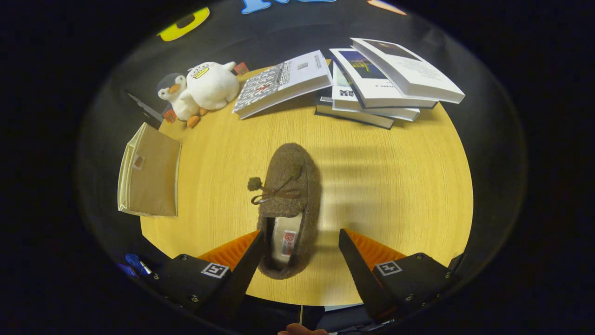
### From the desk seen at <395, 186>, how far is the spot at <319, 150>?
The distance is about 6.1 inches.

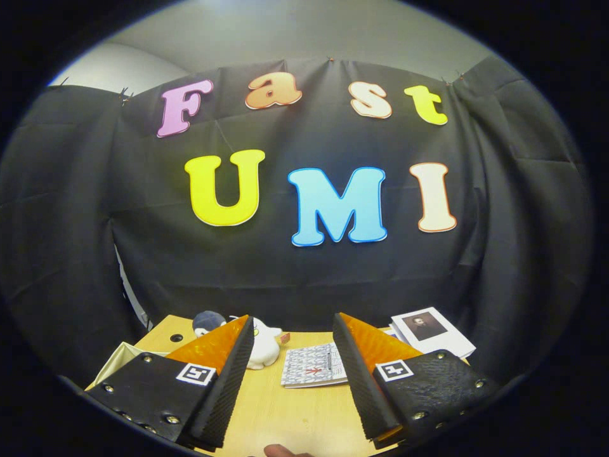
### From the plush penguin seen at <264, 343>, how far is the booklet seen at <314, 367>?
The distance is about 6.4 inches.

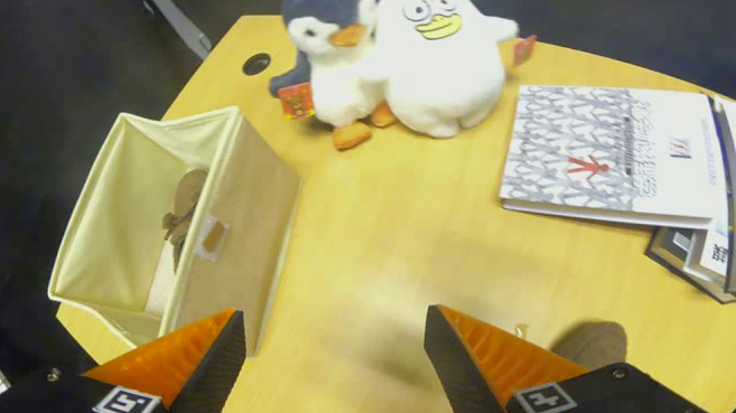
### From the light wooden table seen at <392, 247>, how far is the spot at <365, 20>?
The distance is about 11.1 inches.

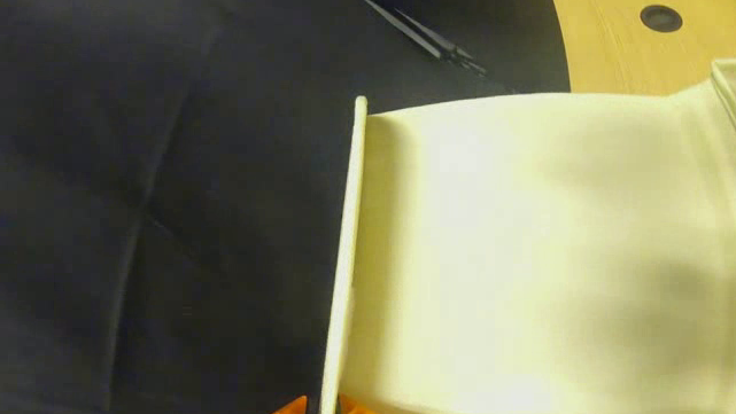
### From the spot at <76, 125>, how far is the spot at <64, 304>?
The distance is about 11.4 inches.

